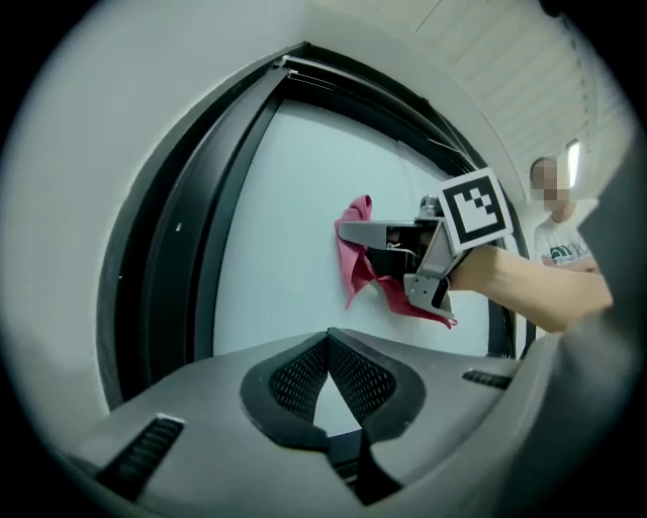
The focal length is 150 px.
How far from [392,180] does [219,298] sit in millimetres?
420

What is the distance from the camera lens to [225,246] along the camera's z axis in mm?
179

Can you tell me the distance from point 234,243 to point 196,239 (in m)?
0.083

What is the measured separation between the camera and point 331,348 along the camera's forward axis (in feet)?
0.324

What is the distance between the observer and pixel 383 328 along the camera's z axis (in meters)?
0.226

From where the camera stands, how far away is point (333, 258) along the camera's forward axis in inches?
8.96

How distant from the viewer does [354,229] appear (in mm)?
189

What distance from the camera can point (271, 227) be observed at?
8.15 inches

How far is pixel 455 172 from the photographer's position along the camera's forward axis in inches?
19.35

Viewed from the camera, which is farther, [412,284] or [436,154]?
[436,154]

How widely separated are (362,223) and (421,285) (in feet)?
0.324

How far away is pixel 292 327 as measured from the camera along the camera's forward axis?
0.183 meters

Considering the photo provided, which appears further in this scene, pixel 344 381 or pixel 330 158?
pixel 330 158

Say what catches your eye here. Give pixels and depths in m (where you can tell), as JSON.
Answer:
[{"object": "cloth", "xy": [357, 249], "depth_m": 0.201}, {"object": "glass", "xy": [293, 224]}, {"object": "white shirt", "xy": [553, 243]}]

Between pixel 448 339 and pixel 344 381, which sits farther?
pixel 448 339

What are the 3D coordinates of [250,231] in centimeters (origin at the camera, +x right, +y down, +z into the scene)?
(-10.4, -3.6, 19.5)

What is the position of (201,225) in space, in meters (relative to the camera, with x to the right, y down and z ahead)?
(-0.104, -0.027, 0.106)

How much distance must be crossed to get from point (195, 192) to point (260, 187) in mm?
125
